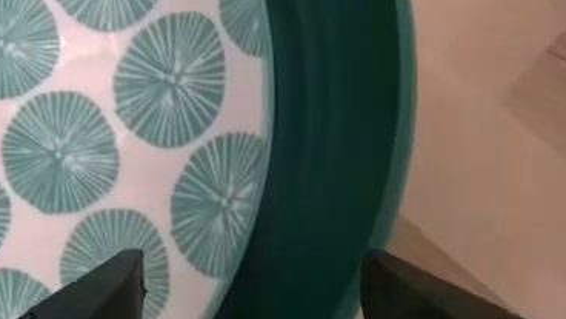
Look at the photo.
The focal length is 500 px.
Based on this photo, what's the distance between pixel (486, 77) and pixel (29, 67), in m? Tell me briefly.

approx 0.139 meters

Estimate, in the real 3D scene, the distance from pixel (523, 124) to pixel (142, 202). I need it in m. Tell me briefly.

Looks like 0.116 meters.

Report the point-to-point distance between pixel (448, 54) and pixel (88, 71). I need it in m. Tell me briefly.

Around 0.110 meters.

Work out how far pixel (486, 77) is from the camera's viewpoint. I need it in m. Tell me briefly.

Looks like 0.163 meters.

From the camera, how far is pixel (88, 71), in m? Tell me briefly.

0.143 meters, roughly.

